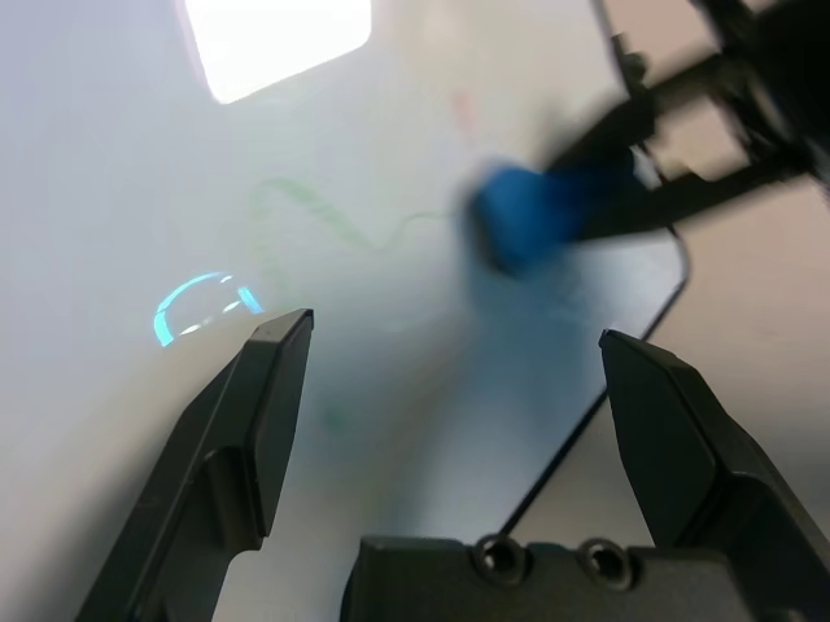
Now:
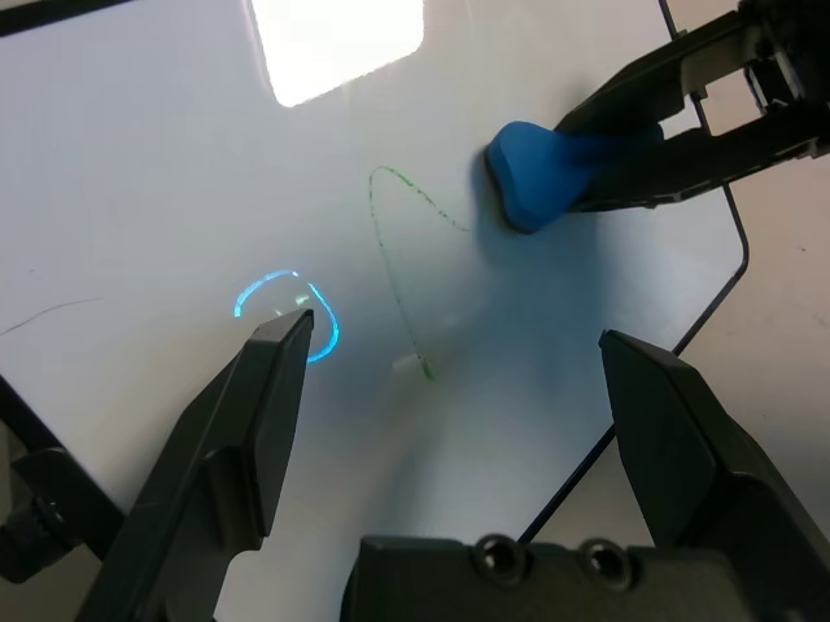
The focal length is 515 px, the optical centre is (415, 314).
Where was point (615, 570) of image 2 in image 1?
on the gripper
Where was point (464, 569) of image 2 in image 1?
on the gripper
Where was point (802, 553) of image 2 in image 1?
on the gripper
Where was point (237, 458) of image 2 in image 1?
on the gripper
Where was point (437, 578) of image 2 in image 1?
on the gripper
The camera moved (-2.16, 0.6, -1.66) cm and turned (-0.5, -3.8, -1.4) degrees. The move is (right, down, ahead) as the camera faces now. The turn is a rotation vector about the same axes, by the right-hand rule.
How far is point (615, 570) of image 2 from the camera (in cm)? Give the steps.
Match in image 1: it moves with the camera, so can't triangulate
Estimated depth ~ 6.0 cm
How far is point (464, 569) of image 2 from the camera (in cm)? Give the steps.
Match in image 1: it moves with the camera, so can't triangulate
Estimated depth ~ 5.9 cm
